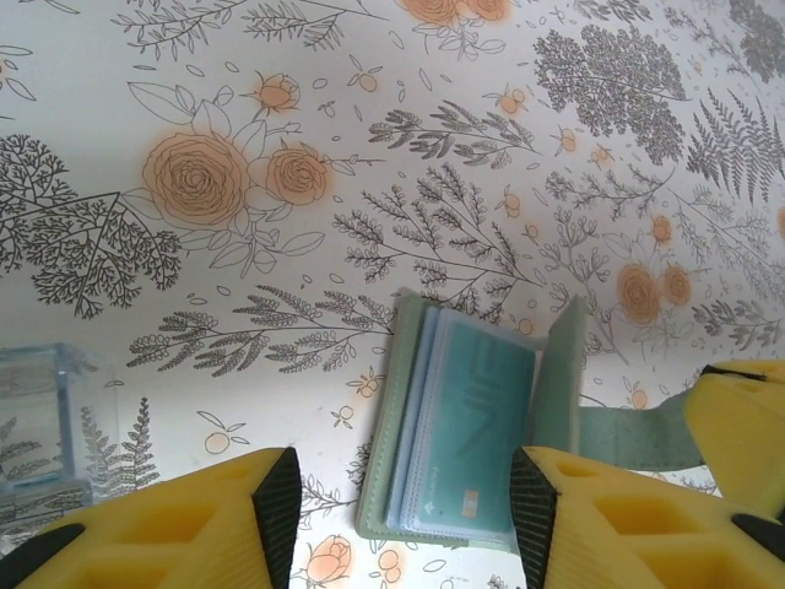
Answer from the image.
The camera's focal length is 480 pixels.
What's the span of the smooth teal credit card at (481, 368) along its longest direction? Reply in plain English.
Looks like 0.095 metres.
